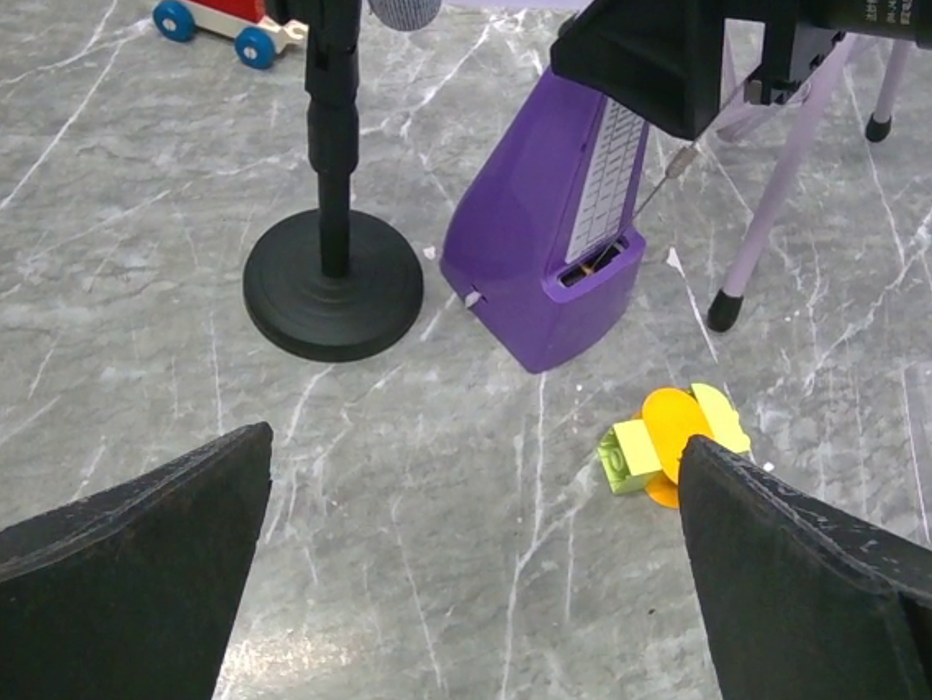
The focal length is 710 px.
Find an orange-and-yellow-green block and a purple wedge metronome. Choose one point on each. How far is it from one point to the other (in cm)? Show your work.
Orange-and-yellow-green block: pixel (644, 441), depth: about 39.8 cm
Purple wedge metronome: pixel (544, 241), depth: about 38.3 cm
Difference across the image: about 12.4 cm
Depth difference = 39.8 - 38.3 = 1.5 cm
Total distance = sqrt(difference across the image^2 + depth difference^2) = sqrt(12.4^2 + 1.5^2) = 12.5 cm
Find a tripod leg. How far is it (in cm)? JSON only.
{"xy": [721, 315], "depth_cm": 47.7}
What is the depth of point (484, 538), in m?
0.39
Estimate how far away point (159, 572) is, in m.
0.10
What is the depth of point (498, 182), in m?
0.39
